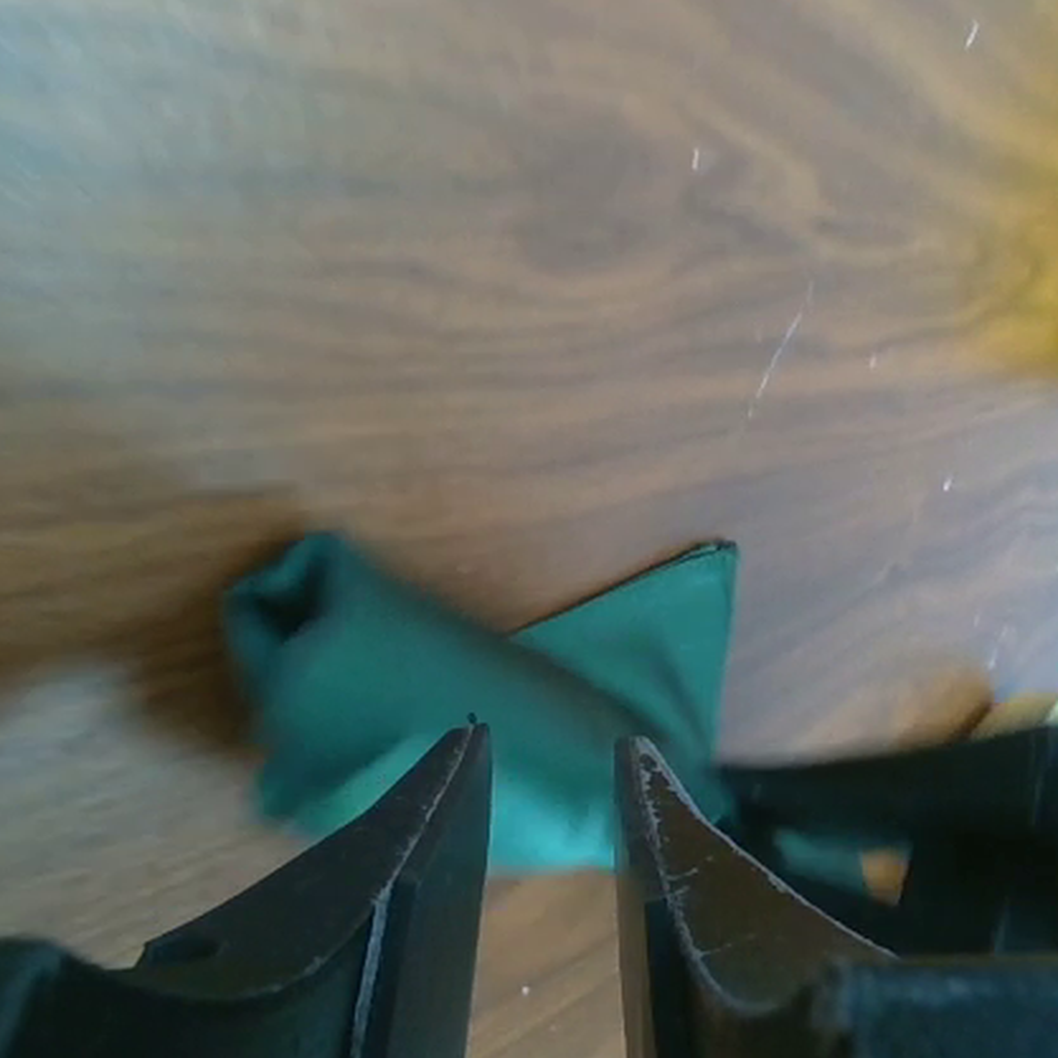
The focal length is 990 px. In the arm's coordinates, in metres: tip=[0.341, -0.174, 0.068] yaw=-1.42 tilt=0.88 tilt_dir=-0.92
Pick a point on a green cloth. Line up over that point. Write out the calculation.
Green cloth: pixel (361, 668)
Going straight down, the gripper lands at: (392, 660)
Error right in the image ≈ -0.006 m
Error up in the image ≈ 0.001 m
Image right, in the arm's axes = (cos(yaw), sin(yaw)) = (cos(-1.42), sin(-1.42)) = (0.150, -0.989)
Image up, in the arm's axes = (-sin(yaw), cos(yaw)) = (0.989, 0.150)
Move = error right × image right + error up × image up = -0.006 × (0.150, -0.989) + 0.001 × (0.989, 0.150) = (0.000, 0.006) m
Target = tip + move = (0.341, -0.174) + (0.000, 0.006) = (0.341, -0.168) m
Distance to move = √(0.000² + 0.006²) = 0.006 m
Already lined up (within 0.02 m)? 0.006 < 0.02, so yes
